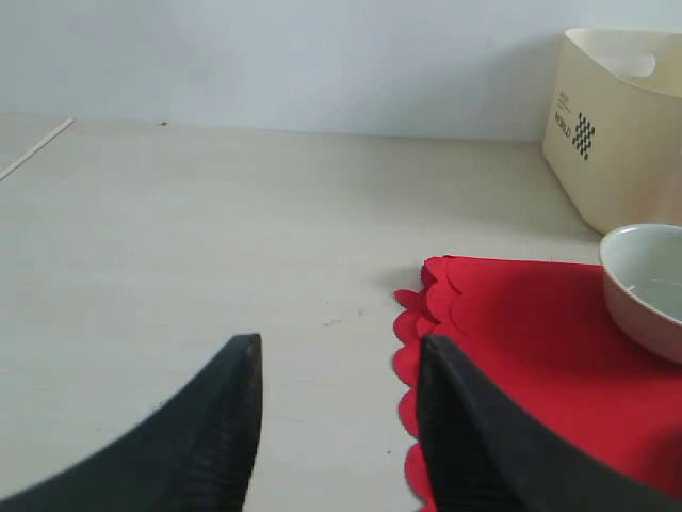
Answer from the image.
Looking at this photo, what's the depth of the red cloth at (512, 321)?
A. 14.1 inches B. 6.5 inches
A.

Depth comparison between the point at (407, 237) and the point at (555, 399): which is farther?
A. the point at (407, 237) B. the point at (555, 399)
A.

How far is the red cloth at (512, 321) from the point at (633, 163)?
A. 3.7 inches B. 7.0 inches
B.

Which is nearer to the camera, would you say: the point at (131, 259) or the point at (438, 451)?
A. the point at (131, 259) B. the point at (438, 451)
B.

Can you tell how far the point at (633, 163) is from the camera?
A. 31.4 inches B. 16.7 inches C. 58.9 inches
B.

is the camera less than 7 inches away from the point at (638, 182)
A. No B. Yes
A.

